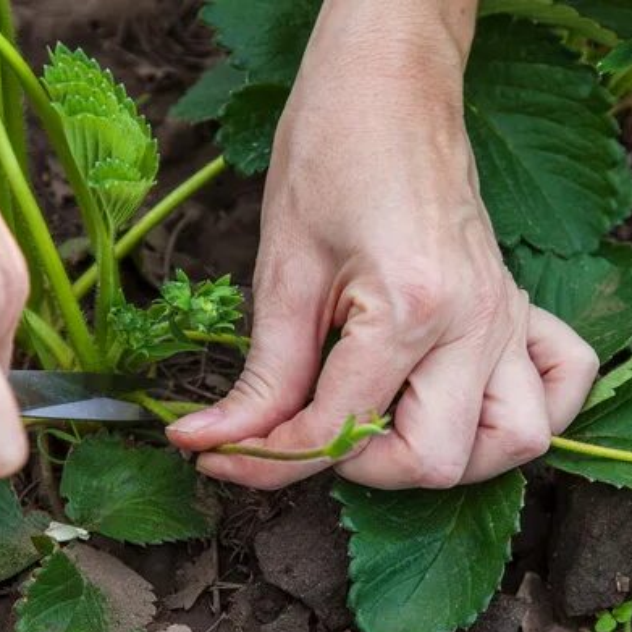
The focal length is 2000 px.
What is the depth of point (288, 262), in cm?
68.1
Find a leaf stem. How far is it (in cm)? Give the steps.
Pixel: (151, 217)
Endpoints: (73, 285), (219, 155)
Size in pixels = √((219 - 73)² + (285 - 155)²) = 195 px
Real size ≈ 7.5 cm
Depth = focal length · real size / size in pixels = 2000 · 7.5 / 195 = 76.9 cm
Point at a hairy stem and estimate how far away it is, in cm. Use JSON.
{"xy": [23, 198], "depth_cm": 68.2}
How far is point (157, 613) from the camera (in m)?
0.708
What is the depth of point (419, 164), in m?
0.675
